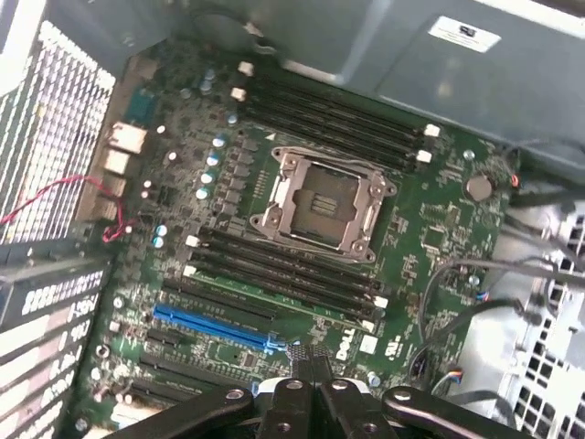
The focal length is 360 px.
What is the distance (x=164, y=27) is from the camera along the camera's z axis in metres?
0.228

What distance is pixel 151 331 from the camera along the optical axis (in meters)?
0.275

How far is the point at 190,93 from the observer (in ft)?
0.928

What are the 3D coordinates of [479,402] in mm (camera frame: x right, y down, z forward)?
(163, 156, 309)

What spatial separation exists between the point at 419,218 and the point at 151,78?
0.757ft

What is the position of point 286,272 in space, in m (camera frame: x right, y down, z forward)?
(-0.004, 0.038, 0.283)

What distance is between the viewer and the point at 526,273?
0.238m

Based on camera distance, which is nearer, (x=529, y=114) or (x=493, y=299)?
(x=529, y=114)

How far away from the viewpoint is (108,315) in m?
0.284

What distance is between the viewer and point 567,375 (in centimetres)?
26.8

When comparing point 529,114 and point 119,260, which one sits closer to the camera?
point 529,114

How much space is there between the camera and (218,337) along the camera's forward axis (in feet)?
0.942

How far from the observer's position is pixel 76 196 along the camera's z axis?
24.2 cm

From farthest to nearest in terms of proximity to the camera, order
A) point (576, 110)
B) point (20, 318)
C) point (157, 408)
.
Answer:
point (157, 408) → point (576, 110) → point (20, 318)

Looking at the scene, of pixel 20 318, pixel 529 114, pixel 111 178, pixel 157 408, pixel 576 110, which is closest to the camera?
pixel 20 318

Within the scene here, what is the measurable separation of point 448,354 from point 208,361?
195 mm

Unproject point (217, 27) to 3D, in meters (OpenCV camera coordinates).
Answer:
(-0.052, -0.136, 0.247)

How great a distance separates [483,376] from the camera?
1.021 feet

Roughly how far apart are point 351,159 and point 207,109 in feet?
0.397

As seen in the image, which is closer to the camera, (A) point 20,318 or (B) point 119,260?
(A) point 20,318

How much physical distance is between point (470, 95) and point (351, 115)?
0.285 ft

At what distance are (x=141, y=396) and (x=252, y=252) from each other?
14.4cm

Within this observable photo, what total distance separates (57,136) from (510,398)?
39.3cm
